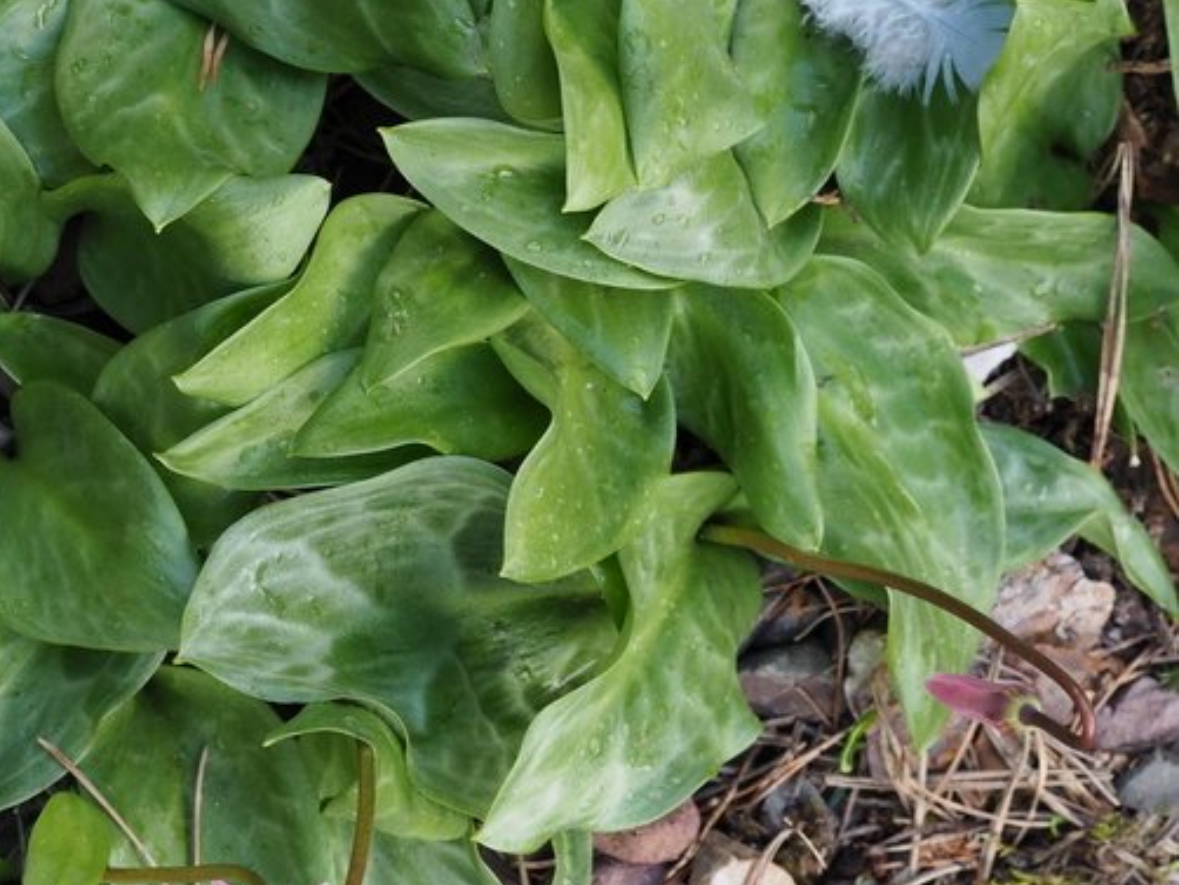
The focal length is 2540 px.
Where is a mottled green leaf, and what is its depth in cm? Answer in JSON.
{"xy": [398, 616], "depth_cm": 56.1}
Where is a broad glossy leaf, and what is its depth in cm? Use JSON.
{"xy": [898, 465], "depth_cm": 55.8}
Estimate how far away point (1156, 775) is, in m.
0.629
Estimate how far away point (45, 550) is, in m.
0.540
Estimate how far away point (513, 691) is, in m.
0.568
